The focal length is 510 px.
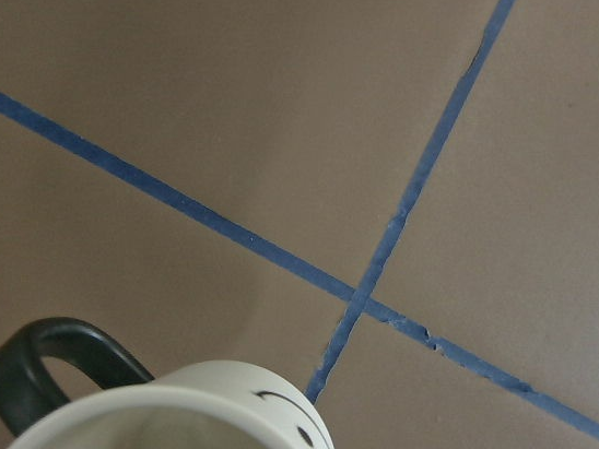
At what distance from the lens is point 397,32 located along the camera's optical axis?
0.321 m

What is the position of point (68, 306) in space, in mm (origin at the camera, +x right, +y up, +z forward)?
(-126, -45, 275)

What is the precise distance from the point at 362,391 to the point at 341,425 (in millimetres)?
23

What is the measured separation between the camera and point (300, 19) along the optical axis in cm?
30.9

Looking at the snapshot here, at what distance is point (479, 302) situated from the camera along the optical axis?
1.054 ft

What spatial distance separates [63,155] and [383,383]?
8.92 inches

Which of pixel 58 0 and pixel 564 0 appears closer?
pixel 58 0

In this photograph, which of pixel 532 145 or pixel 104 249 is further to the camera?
pixel 532 145

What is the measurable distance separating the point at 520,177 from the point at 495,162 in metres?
0.020

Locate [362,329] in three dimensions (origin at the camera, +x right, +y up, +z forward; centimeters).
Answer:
(3.8, -6.4, 30.6)

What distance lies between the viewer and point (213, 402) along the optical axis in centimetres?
12.6

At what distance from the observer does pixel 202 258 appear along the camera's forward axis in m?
0.290

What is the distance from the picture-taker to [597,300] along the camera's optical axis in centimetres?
33.8

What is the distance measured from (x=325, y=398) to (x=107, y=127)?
20.0 centimetres

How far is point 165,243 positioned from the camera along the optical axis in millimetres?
287

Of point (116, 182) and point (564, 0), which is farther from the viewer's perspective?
point (564, 0)

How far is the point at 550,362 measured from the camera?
32.8 centimetres

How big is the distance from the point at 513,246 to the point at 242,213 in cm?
17.6

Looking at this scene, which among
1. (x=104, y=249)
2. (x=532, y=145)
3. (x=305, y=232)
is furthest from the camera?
(x=532, y=145)

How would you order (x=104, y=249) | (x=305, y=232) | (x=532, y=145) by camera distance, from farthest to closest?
1. (x=532, y=145)
2. (x=305, y=232)
3. (x=104, y=249)

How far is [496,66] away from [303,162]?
0.474 ft

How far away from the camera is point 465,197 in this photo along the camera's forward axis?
1.061 ft

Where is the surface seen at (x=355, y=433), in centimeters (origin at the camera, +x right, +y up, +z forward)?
(3.4, -12.6, 30.2)
